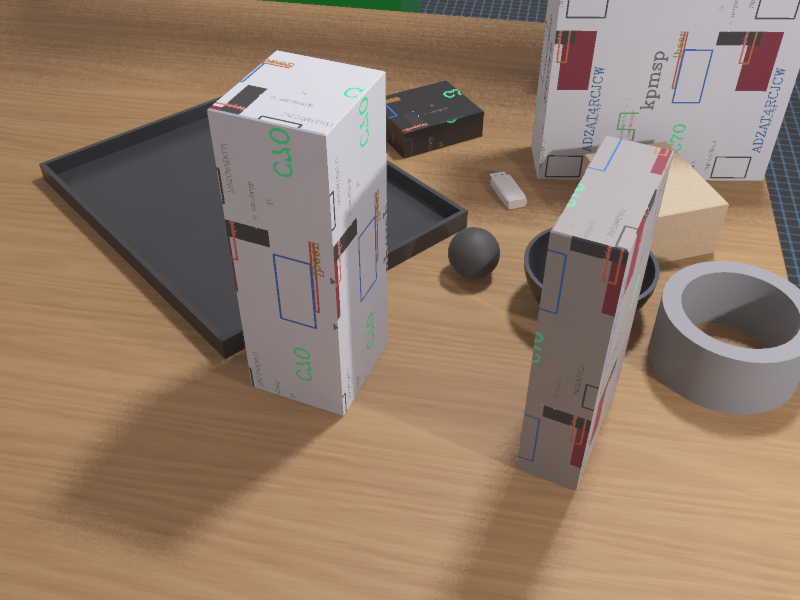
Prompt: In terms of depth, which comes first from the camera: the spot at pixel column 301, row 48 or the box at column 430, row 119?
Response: the box at column 430, row 119

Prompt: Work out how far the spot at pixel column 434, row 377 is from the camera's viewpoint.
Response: 59 cm

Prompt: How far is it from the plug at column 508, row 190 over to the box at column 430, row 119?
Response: 11 cm

